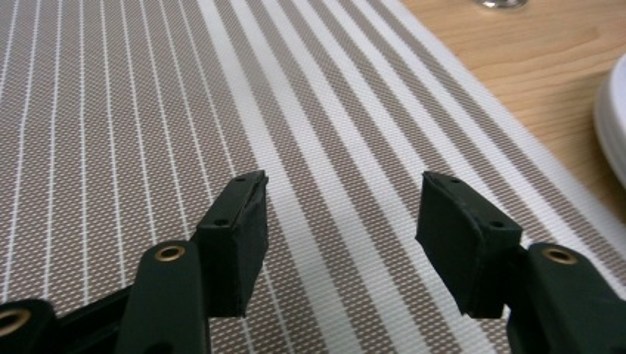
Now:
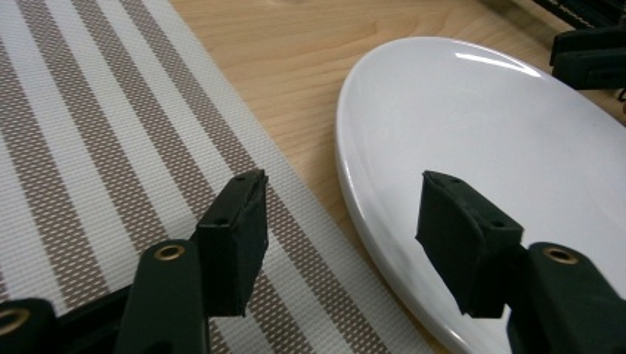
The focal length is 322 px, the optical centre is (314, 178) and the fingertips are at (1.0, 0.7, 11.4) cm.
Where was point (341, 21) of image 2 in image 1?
[561, 27]
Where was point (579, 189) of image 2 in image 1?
out of view
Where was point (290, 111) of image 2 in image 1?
[534, 106]
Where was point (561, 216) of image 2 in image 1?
out of view
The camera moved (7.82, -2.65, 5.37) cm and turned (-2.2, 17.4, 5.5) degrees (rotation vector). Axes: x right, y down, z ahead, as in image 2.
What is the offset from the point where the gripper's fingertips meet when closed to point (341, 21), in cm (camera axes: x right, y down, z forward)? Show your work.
In image 1: (561, 27)
Lens distortion: small
With the camera's turn undone = (561, 27) rotated by (2.2, -17.4, -5.5) degrees = (422, 20)
Parallax in x = 422 − 341 = 81 px
Pixels from centre = 422 − 314 = 108 px
Depth = (focal length × move right − pixels from centre × move ahead) ÷ parallax = (322 × 7.82 − 108 × 5.37) ÷ 81 = (2518.04 − 579.96) ÷ 81 = 1938.08 ÷ 81 = 23.9 cm
Right of the camera = (x − centre x) × depth ÷ focal length = (341 − 314) × 23.9 ÷ 322 = 2.0 cm
Down from the camera = (y − centre y) × depth ÷ focal length = (21 − 178) × 23.9 ÷ 322 = -11.7 cm
Offset = (right, down, depth) − fingertips = (2.0, -11.7, 23.9) − (1.0, 0.7, 11.4) = (1.0, -12.4, 12.5) cm
If I closed now, would that point be between the fingertips? no
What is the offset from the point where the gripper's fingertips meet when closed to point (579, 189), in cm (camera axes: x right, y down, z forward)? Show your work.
In image 1: out of view, so can't triangulate
Depth by eye ≈ 18.8 cm
Right of the camera ≈ 15.7 cm
Down from the camera ≈ 0.7 cm
Offset = (right, down, depth) − fingertips = (15.7, 0.7, 18.8) − (1.0, 0.7, 11.4) = (14.7, 0.0, 7.4) cm
If I closed now, would that point be between the fingertips? no
